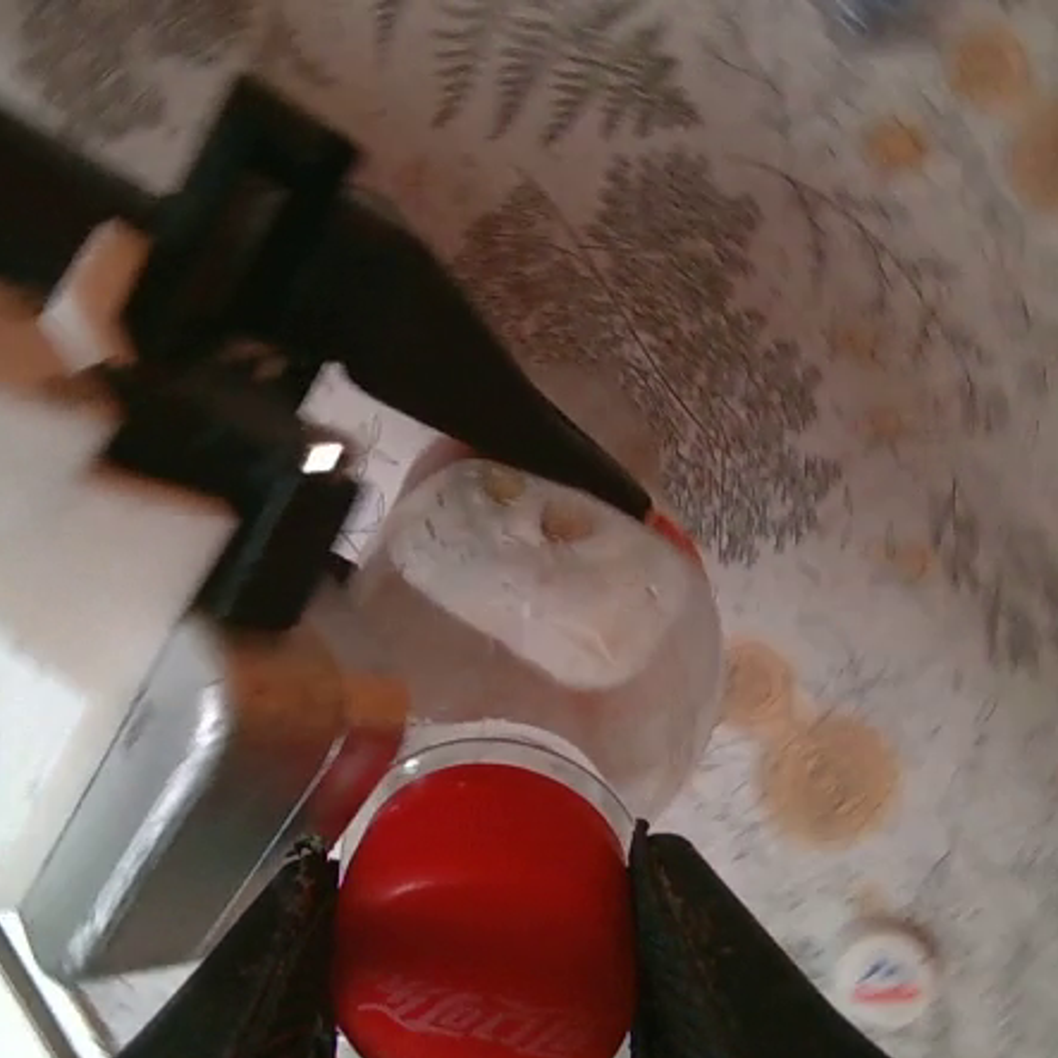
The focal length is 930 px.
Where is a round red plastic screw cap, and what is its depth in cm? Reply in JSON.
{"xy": [483, 977], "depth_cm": 8.7}
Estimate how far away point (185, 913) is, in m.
0.090
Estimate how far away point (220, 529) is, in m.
0.077
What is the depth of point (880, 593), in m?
0.309
